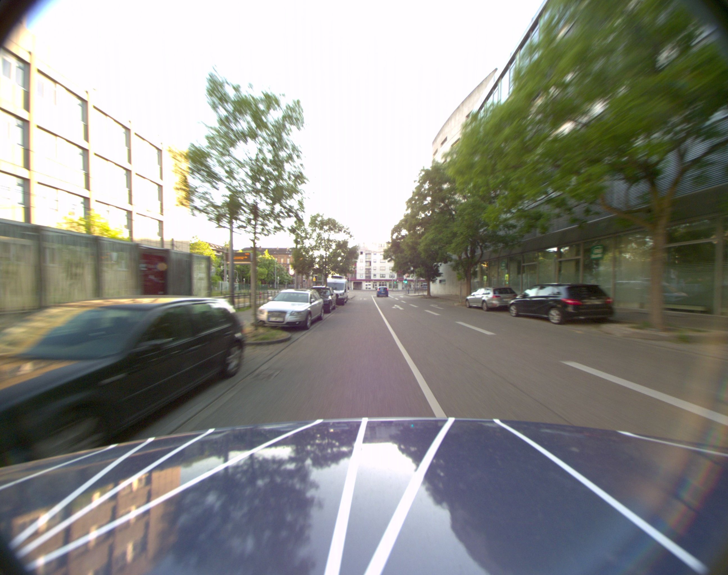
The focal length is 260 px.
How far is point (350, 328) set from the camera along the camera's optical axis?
10.5m

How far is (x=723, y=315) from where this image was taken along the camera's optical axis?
8785 mm

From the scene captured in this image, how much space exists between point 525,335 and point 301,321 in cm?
747

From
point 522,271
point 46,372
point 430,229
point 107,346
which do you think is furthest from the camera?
point 522,271

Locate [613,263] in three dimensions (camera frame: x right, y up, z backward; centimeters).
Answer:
(1199, 130, -1234)

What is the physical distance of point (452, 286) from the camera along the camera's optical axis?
34782 millimetres

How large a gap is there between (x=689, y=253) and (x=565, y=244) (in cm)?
478

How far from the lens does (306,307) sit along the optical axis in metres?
9.79

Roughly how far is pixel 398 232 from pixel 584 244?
19488 millimetres

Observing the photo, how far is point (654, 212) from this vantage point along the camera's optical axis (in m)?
6.99

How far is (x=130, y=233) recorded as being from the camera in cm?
2922

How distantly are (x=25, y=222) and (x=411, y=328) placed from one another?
3127cm

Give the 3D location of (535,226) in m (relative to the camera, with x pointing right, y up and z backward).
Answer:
(9.00, 3.35, -13.53)

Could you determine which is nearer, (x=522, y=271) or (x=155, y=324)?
(x=155, y=324)

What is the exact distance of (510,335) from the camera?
8.46 meters

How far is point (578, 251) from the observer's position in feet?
50.7

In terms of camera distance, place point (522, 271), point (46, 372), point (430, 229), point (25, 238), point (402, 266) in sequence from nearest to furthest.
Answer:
point (46, 372) → point (25, 238) → point (430, 229) → point (522, 271) → point (402, 266)

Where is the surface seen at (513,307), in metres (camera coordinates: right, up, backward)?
(7.10, -0.84, -12.23)

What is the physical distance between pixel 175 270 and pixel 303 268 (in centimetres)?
925

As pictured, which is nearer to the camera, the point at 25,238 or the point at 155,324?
the point at 155,324

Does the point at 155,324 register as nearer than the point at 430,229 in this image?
Yes

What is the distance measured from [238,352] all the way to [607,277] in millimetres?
16808

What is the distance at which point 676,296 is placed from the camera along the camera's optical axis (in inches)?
862
